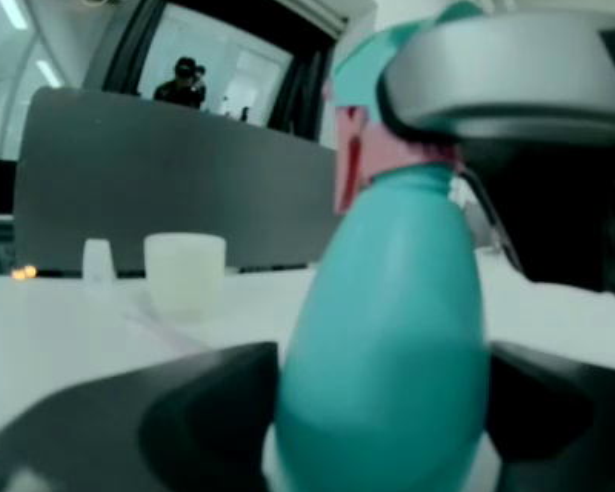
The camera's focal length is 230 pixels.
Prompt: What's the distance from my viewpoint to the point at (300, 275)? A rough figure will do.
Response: 0.43 meters

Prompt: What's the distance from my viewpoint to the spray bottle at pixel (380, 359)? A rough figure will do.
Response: 0.04 meters

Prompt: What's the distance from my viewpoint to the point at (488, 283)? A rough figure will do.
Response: 0.41 meters

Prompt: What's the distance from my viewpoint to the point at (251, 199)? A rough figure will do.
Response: 0.38 meters

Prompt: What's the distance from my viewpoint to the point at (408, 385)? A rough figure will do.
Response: 0.04 meters

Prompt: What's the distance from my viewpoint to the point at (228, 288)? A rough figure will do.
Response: 0.34 meters

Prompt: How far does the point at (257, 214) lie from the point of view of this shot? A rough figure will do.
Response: 0.39 meters

